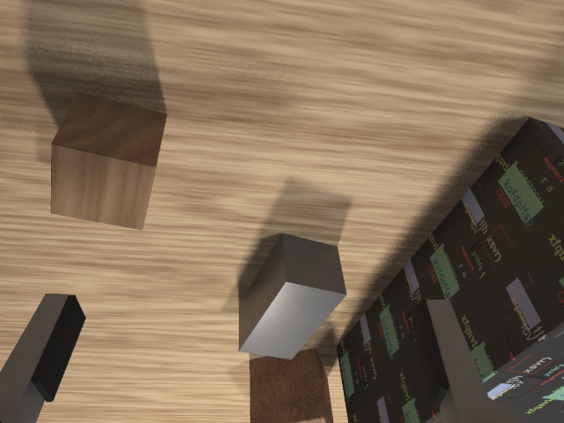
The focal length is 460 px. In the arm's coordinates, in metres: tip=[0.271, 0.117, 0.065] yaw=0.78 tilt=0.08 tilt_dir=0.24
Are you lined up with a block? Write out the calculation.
Block: pixel (105, 161)
Where the gripper would land: (246, 106)
Error right in the picture: about -0.057 m
Error up in the picture: about 0.001 m
Picture right, in the arm's axes = (cos(yaw), sin(yaw)) = (cos(0.78), sin(0.78)) = (0.711, 0.703)
Picture up, in the arm's axes = (-sin(yaw), cos(yaw)) = (-0.703, 0.711)
Move = error right * picture right + error up * picture up = -0.057 * (0.711, 0.703) + 0.001 * (-0.703, 0.711) = (-0.041, -0.039) m
New position = tip + move = (0.271, 0.117) + (-0.041, -0.039) = (0.230, 0.078) m
Distance to move = sqrt((-0.041)^2 + (-0.039)^2) = 0.057 m
Lined up (within 0.02 m)? 0.057 >= 0.02, so no
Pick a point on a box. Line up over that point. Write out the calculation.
Box: pixel (486, 292)
Where the gripper would land: (246, 106)
Error right in the picture: about 0.117 m
Error up in the picture: about -0.074 m
Picture right, in the arm's axes = (cos(yaw), sin(yaw)) = (cos(0.78), sin(0.78)) = (0.711, 0.703)
Picture up, in the arm's axes = (-sin(yaw), cos(yaw)) = (-0.703, 0.711)
Move = error right * picture right + error up * picture up = 0.117 * (0.711, 0.703) + (-0.074) * (-0.703, 0.711) = (0.135, 0.030) m
New position = tip + move = (0.271, 0.117) + (0.135, 0.030) = (0.406, 0.147) m
Distance to move = sqrt(0.135^2 + 0.030^2) = 0.138 m
Lined up before the move (within 0.02 m)? 0.138 >= 0.02, so no
